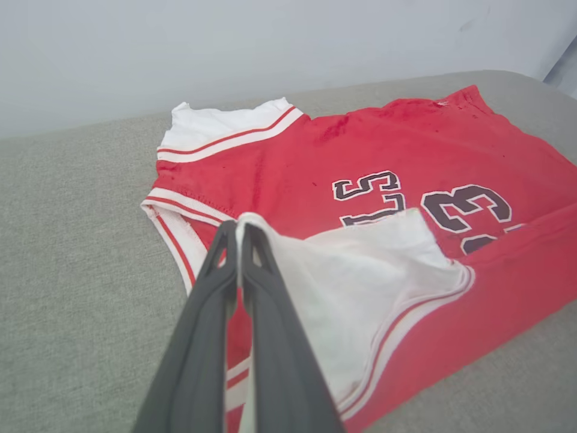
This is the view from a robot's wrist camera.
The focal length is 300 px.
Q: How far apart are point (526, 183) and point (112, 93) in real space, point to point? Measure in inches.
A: Approximately 23.9 inches.
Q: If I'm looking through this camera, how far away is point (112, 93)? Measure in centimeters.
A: Maybe 47.9 centimeters.
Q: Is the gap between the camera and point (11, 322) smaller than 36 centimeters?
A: Yes.
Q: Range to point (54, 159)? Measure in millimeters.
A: Maybe 277 millimeters.
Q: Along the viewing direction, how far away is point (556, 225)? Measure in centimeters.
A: About 28.5 centimeters.
